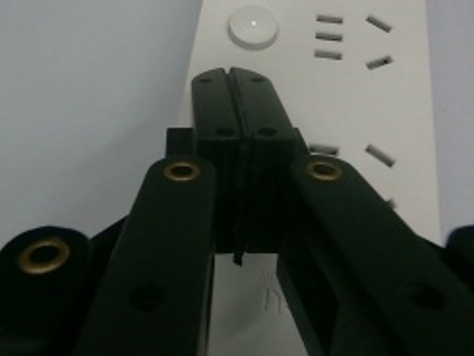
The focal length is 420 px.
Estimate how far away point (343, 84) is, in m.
0.116
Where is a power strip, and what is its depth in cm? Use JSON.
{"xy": [314, 16], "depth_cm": 12.6}
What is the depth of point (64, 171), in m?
0.141
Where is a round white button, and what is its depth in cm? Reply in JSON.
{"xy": [252, 26], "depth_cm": 12.3}
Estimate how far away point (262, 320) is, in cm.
8.4
